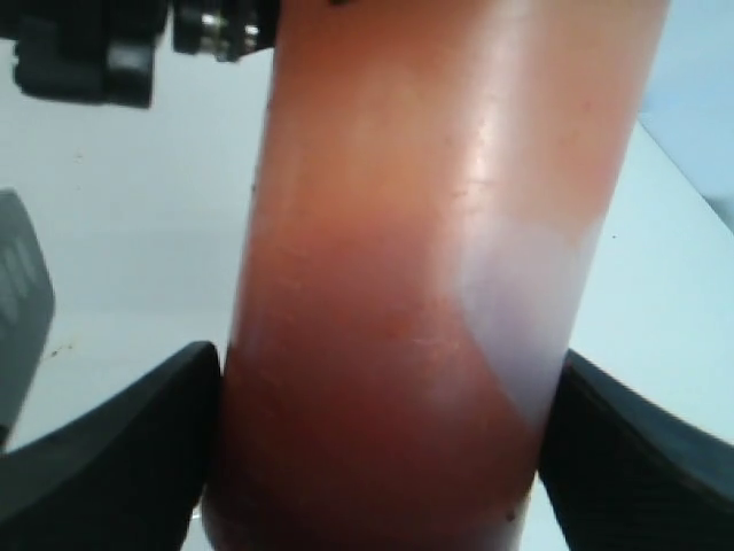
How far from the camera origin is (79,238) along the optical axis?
16.95 inches

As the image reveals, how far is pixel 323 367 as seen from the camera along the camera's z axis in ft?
0.28

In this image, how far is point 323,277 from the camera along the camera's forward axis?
3.39 inches

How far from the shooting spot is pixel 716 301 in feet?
1.61

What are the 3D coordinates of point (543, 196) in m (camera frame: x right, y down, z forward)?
(0.027, -0.008, 0.085)

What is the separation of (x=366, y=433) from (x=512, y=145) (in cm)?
4.8

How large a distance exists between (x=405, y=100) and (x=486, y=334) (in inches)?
1.46

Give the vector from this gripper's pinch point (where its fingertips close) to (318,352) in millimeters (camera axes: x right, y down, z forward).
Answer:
(-9, -18, -34)

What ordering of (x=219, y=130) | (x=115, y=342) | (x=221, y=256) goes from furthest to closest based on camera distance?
(x=219, y=130) → (x=221, y=256) → (x=115, y=342)

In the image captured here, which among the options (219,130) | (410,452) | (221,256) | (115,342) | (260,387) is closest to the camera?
(410,452)

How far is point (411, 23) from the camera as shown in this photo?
0.261ft

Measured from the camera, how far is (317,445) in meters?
0.07

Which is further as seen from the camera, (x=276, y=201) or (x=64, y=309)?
(x=64, y=309)

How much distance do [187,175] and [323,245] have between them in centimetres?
44.6

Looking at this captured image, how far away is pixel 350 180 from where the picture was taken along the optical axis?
84 millimetres

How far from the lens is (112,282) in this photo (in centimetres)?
40.6

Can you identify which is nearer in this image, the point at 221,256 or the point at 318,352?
the point at 318,352

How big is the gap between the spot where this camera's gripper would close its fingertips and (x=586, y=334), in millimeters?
366

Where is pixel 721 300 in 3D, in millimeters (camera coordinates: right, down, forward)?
(307, 41, 492)

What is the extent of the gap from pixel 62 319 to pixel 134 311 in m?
0.04

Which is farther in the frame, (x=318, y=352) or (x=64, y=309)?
(x=64, y=309)

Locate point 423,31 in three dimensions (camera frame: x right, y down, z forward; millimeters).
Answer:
(8, -31, 79)

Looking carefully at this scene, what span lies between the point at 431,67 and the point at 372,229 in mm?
24

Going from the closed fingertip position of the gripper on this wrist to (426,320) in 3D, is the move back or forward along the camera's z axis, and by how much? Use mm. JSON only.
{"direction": "back", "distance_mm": 37}

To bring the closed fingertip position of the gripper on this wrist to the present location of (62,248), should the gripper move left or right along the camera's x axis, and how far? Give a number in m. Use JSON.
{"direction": "left", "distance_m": 0.225}

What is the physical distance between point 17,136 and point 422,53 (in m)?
0.53

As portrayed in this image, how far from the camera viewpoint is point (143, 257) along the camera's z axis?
0.43 meters
